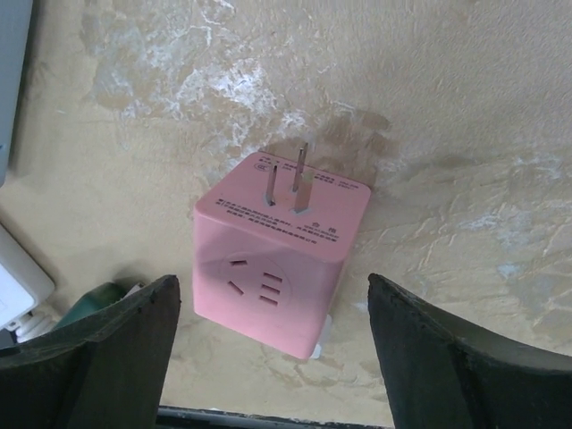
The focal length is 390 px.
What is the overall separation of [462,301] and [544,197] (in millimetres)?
64

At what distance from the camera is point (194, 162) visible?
0.21 metres

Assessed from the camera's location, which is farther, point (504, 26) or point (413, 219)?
point (413, 219)

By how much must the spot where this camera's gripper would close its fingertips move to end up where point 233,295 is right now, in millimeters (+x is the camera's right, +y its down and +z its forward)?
(-16, 5, 11)

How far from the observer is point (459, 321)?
0.10 m

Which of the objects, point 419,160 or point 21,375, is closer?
point 21,375

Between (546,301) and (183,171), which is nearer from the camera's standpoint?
(546,301)

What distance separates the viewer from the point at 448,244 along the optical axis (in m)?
0.18

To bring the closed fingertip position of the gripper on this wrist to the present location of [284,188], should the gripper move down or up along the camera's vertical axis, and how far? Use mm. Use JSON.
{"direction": "up", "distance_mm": 39}

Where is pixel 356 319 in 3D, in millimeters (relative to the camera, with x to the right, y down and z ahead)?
(40, 60, 223)

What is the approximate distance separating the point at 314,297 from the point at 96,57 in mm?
163

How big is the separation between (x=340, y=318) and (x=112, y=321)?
0.16m

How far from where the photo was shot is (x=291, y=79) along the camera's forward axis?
166 mm

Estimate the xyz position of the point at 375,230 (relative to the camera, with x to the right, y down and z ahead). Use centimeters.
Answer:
(4.3, 0.8, 18.9)

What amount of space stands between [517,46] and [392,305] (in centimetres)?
9.7

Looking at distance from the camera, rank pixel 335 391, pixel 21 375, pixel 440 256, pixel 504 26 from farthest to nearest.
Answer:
1. pixel 335 391
2. pixel 440 256
3. pixel 504 26
4. pixel 21 375

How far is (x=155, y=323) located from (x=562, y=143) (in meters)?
0.15

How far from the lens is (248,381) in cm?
29.7

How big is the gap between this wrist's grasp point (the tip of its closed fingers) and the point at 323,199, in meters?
0.04

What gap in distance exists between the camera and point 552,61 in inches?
5.17

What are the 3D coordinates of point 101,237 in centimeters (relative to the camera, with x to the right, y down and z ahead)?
(-13.1, 1.6, 27.1)

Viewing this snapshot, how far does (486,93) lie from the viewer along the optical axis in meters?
0.14

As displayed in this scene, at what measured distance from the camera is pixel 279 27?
15.7cm

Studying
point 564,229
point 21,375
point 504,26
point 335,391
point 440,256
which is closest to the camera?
point 21,375

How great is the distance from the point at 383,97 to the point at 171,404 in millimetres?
347

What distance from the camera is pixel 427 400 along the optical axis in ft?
0.30

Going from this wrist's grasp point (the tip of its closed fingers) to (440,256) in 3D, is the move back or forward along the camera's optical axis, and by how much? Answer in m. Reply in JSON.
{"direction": "forward", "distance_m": 0.036}
